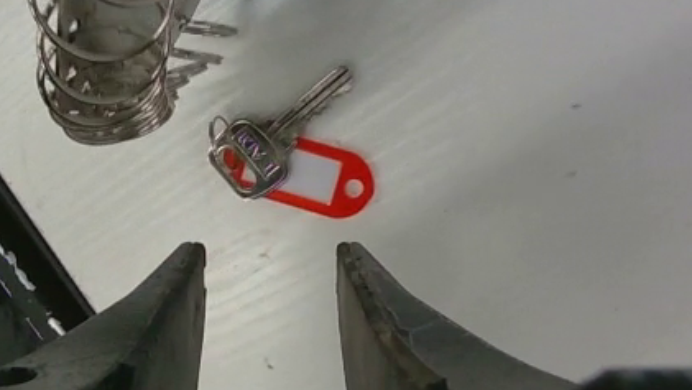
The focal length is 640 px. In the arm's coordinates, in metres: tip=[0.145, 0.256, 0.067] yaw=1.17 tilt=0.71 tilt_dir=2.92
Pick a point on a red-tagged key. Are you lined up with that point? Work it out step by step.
Red-tagged key: at (329, 183)
Going straight down, the gripper lands at: (301, 199)
Gap right in the picture: about 0.009 m
Gap up in the picture: about 0.005 m
Picture right, in the arm's axes = (cos(yaw), sin(yaw)) = (cos(1.17), sin(1.17)) = (0.390, 0.921)
Picture up, in the arm's axes = (-sin(yaw), cos(yaw)) = (-0.921, 0.390)
Move = gap right * picture right + gap up * picture up = 0.009 * (0.390, 0.921) + 0.005 * (-0.921, 0.390) = (-0.001, 0.010) m
Target = tip + move = (0.145, 0.256) + (-0.001, 0.010) = (0.144, 0.266) m
Length of the move = sqrt((-0.001)^2 + 0.010^2) = 0.010 m
Lined up (within 0.02 m)? 0.010 < 0.02, so yes
